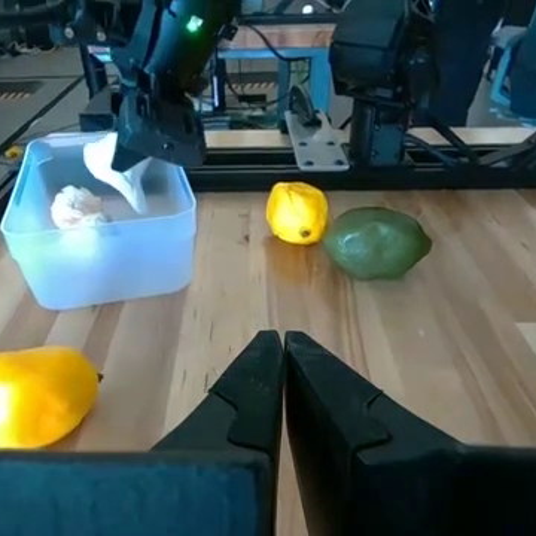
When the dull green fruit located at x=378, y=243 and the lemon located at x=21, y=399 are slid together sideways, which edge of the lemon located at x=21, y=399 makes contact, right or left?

right

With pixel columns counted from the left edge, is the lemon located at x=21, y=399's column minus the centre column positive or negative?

negative

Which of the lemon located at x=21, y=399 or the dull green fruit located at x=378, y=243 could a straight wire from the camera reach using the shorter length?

the lemon

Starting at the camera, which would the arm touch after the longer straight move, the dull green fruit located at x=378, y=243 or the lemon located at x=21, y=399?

the dull green fruit

